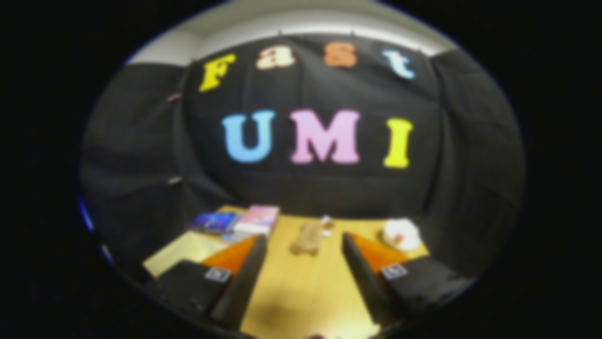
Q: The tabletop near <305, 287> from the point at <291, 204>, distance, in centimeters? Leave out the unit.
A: 56.5
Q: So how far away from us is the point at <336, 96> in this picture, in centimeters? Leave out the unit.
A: 67.6
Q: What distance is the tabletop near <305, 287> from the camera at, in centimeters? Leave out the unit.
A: 36.4
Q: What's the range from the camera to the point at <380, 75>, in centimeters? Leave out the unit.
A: 60.9
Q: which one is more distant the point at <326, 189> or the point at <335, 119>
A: point at <326, 189>
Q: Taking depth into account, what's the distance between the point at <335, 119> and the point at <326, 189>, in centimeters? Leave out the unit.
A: 42.4
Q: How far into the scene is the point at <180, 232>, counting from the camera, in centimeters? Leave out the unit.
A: 78.9
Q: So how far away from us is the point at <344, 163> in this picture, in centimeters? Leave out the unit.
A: 78.1
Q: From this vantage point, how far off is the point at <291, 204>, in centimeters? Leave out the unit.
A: 88.2
